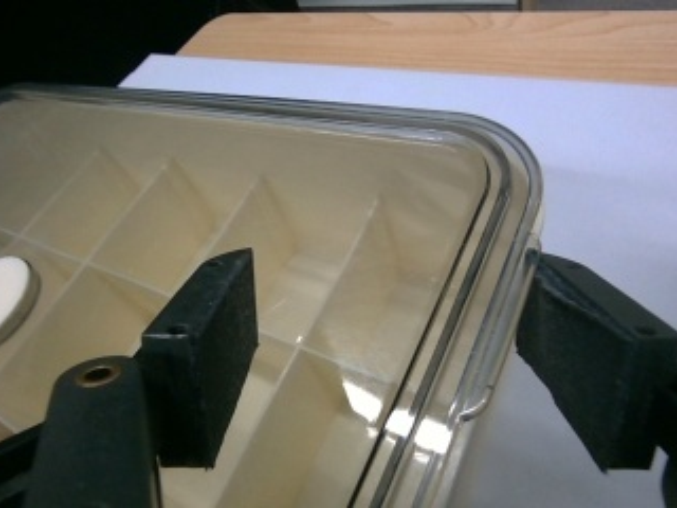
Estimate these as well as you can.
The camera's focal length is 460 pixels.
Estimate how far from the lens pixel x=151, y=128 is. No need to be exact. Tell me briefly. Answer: The estimated depth of pixel x=151, y=128 from the camera is 21cm.
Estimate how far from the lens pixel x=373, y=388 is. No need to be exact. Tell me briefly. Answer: The estimated depth of pixel x=373, y=388 from the camera is 14cm.
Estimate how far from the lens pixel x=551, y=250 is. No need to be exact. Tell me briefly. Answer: The estimated depth of pixel x=551, y=250 from the camera is 19cm.
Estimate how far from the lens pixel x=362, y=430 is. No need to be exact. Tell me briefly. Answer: The estimated depth of pixel x=362, y=430 from the camera is 17cm.
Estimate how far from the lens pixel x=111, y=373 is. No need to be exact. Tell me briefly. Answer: The estimated depth of pixel x=111, y=373 from the camera is 7cm.
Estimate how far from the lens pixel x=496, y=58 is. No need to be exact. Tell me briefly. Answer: The estimated depth of pixel x=496, y=58 from the camera is 30cm.
